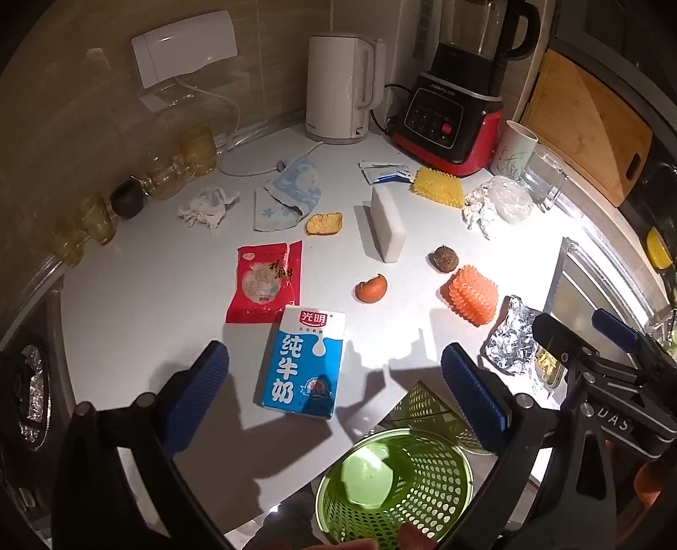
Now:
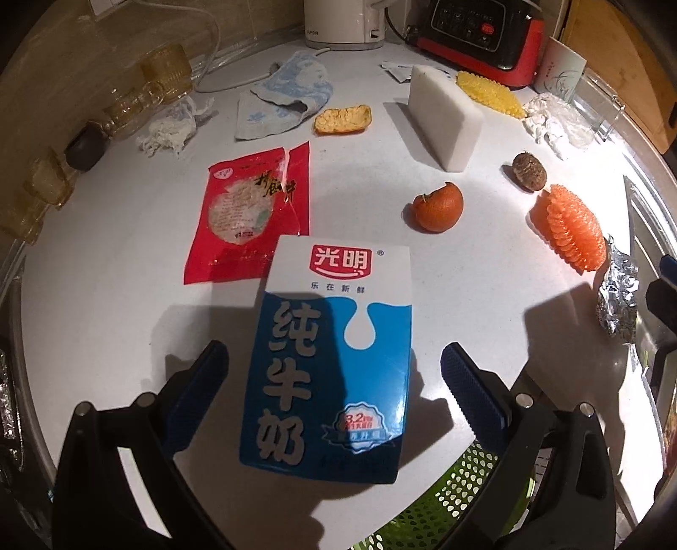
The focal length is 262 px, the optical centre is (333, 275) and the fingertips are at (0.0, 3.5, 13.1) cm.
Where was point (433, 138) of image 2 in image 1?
[379, 239]
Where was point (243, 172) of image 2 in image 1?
[261, 258]
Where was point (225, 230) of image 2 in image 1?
[253, 295]
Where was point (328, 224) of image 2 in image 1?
[310, 297]
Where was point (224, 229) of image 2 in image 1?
[252, 294]
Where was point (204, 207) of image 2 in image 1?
[238, 278]
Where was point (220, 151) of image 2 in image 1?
[243, 235]
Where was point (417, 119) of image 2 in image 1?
[373, 222]
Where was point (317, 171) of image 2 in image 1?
[306, 262]
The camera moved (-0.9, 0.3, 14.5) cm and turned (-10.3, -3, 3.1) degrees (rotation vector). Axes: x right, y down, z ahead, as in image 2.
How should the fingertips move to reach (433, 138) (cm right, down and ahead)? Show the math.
Match in image 1: (379, 239)
Lens distortion: too large to triangulate
Depth ≈ 19.1 cm
Right of the camera ≈ 8.6 cm
Down from the camera ≈ -11.8 cm
From the fingertips = (right, down, depth) - fingertips = (8.6, -11.8, 19.1) - (0.0, 3.5, 13.1) = (8.6, -15.3, 6.0) cm
If I closed now, would that point be between the fingertips? no
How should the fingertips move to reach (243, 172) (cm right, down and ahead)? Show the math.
Match in image 1: (261, 258)
Lens distortion: too large to triangulate
Depth ≈ 18.6 cm
Right of the camera ≈ -7.1 cm
Down from the camera ≈ -8.1 cm
From the fingertips = (right, down, depth) - fingertips = (-7.1, -8.1, 18.6) - (0.0, 3.5, 13.1) = (-7.1, -11.6, 5.5) cm
If I closed now, would that point be between the fingertips? no
